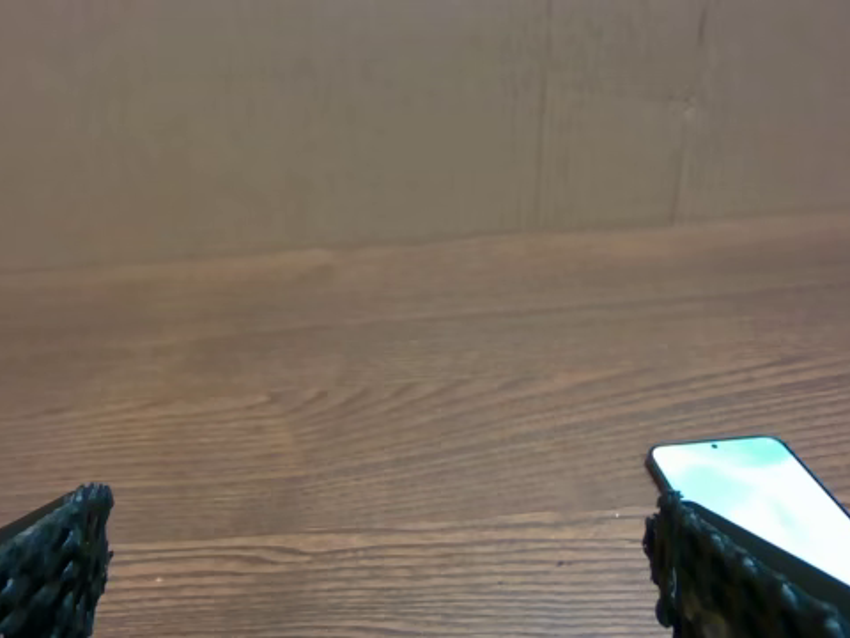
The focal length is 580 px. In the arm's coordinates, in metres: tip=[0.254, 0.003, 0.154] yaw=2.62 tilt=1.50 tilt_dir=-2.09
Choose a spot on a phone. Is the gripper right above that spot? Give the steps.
Phone: at (744, 475)
Where the gripper would land: below the image
Gap right in the image ≈ 0.179 m
Gap up in the image ≈ 0.152 m
Image right, in the arm's axes = (cos(yaw), sin(yaw)) = (cos(2.62), sin(2.62)) = (-0.867, 0.498)
Image up, in the arm's axes = (-sin(yaw), cos(yaw)) = (-0.498, -0.867)
Move = gap right × image right + gap up × image up = 0.179 × (-0.867, 0.498) + 0.152 × (-0.498, -0.867) = (-0.231, -0.043) m
Goal = tip + move = (0.254, 0.003) + (-0.231, -0.043) = (0.023, -0.040) m
Distance to move = √((-0.231)² + (-0.043)²) = 0.235 m
Lined up (within 0.02 m)? 0.235 ≥ 0.02, so no
